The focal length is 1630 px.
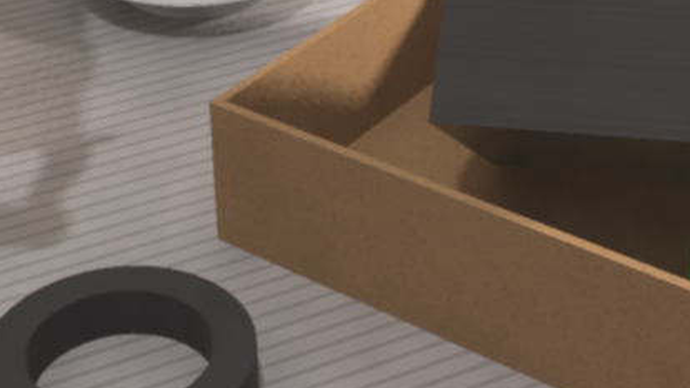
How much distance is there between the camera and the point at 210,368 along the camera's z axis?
25.67 inches

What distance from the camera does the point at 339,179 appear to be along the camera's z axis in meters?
0.696

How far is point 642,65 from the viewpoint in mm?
675

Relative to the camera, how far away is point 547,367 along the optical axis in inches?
26.51

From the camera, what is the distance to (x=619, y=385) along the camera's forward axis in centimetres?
65.4

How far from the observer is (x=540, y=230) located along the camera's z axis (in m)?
0.641
